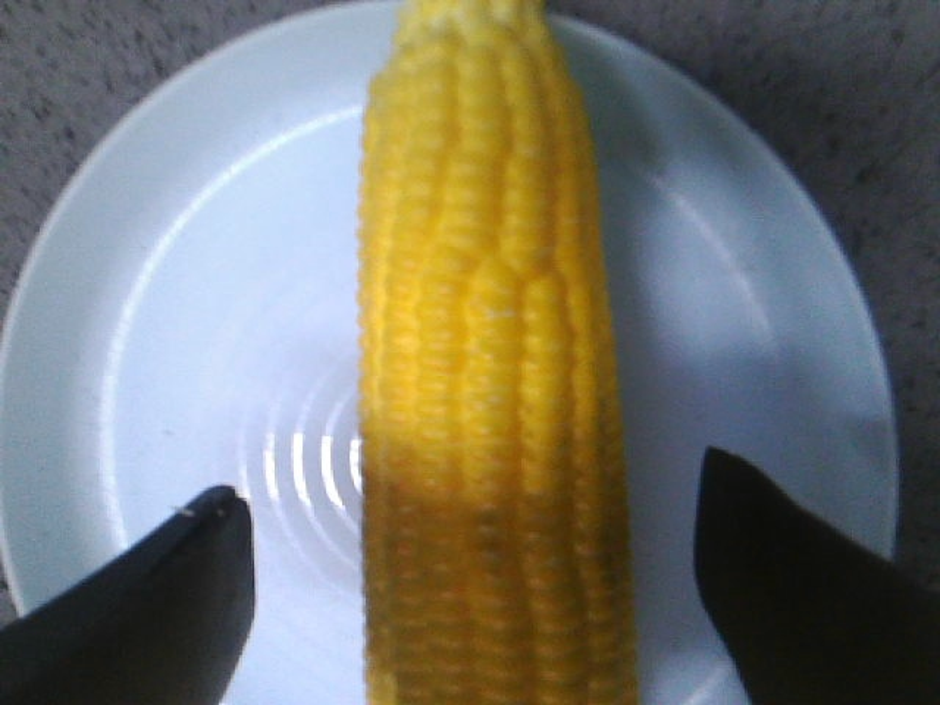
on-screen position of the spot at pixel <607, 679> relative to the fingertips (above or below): Below
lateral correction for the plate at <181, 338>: Left
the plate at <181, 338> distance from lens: 17.0 cm
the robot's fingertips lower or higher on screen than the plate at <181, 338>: Lower
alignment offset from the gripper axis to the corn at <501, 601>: Right 0.2 cm, down 0.3 cm
